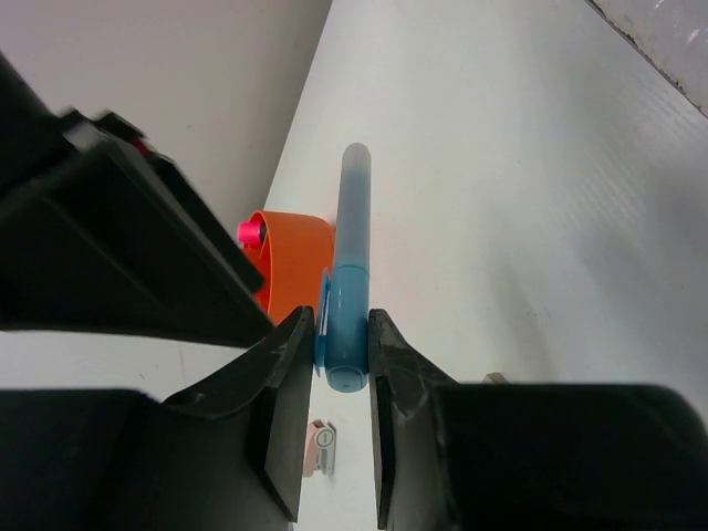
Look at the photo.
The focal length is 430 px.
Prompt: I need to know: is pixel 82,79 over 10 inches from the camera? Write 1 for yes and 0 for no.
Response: 1

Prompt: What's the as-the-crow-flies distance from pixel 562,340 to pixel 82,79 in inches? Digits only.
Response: 28.9

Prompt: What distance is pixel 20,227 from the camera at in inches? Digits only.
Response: 4.8

